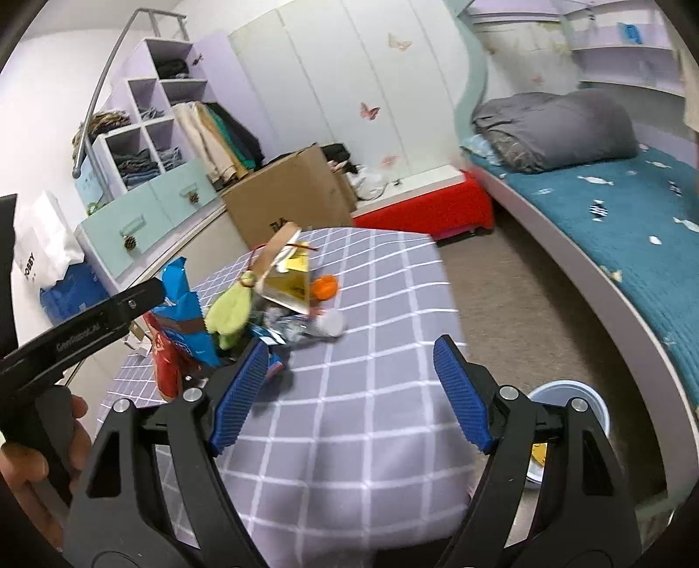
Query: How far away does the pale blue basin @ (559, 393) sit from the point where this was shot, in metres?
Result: about 0.439 m
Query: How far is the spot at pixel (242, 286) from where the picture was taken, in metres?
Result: about 0.249 m
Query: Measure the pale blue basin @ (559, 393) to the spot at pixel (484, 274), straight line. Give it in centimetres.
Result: about 84.3 cm
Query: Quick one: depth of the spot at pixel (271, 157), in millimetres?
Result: about 1583 mm
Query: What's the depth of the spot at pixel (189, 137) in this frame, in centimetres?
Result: about 107.0 cm
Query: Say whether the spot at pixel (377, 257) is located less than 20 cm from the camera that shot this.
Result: no
